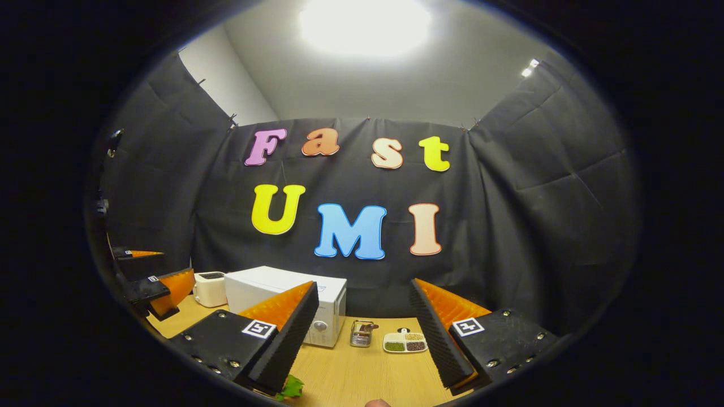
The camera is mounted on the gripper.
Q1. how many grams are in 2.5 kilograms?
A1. There are 2500 grams in 2.5 kilograms.

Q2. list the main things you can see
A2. Gripper fingers with square markers, colourful letters on the wall, a white boxy appliance, a white mug and a divided dish on a table.

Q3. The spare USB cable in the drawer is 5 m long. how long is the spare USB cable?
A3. The spare USB cable is 5 m long.

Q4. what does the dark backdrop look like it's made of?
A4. It looks like fabric, with visible folds and creases.

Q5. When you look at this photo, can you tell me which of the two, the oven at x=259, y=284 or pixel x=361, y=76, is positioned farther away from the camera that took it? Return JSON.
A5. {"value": "pixel x=361, y=76"}

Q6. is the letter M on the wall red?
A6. No, the M is blue.

